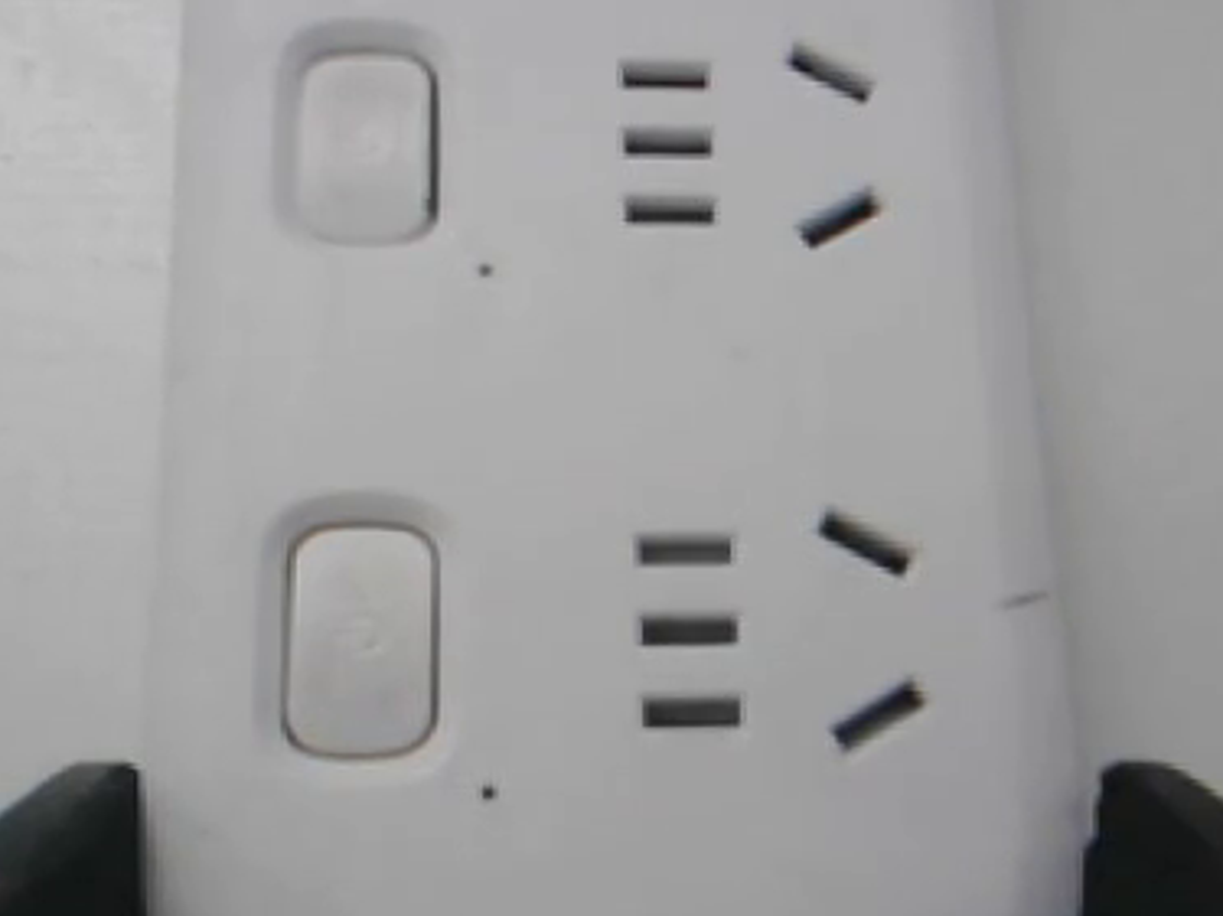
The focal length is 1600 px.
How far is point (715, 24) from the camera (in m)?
0.143
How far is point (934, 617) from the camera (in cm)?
12.6
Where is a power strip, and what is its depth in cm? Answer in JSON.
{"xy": [611, 738], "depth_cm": 12.1}
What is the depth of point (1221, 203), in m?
0.176
